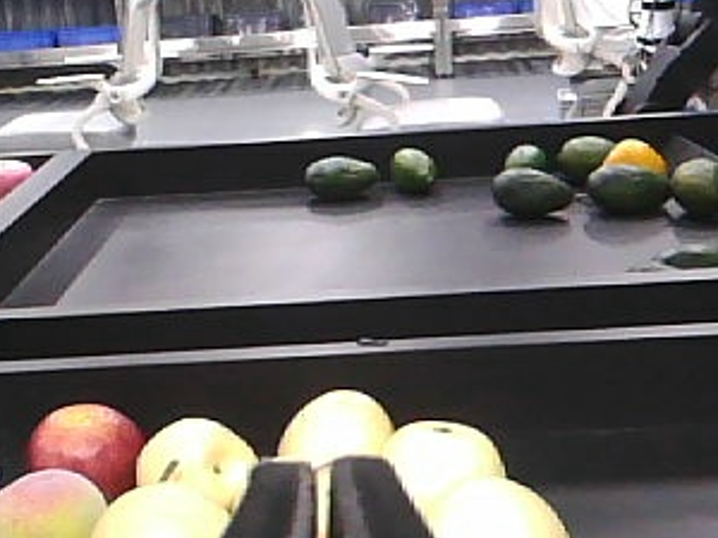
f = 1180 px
From the lens, pixel (34, 216) is about 132 centimeters away.
The depth of pixel (343, 469) is 11 centimeters.
Measured from the camera, pixel (185, 407) is 85 centimeters away.
In camera coordinates, pixel (266, 154) has a depth of 163 centimeters.
The estimated depth of pixel (343, 204) from the camera is 152 centimeters.
In this image, the depth of pixel (221, 261) is roughly 129 centimeters.
